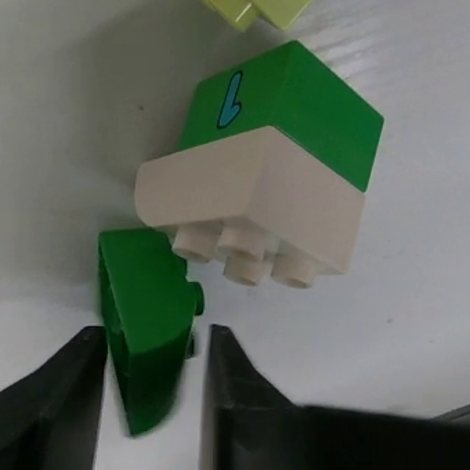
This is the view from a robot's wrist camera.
> How far is the green brick at (285, 90) laterally from where the fingertips are? Report lengths in inches.
right 1.2
> Give me the range from the camera to the green brick at (285, 90). Report lengths in inches. Number only.
4.2
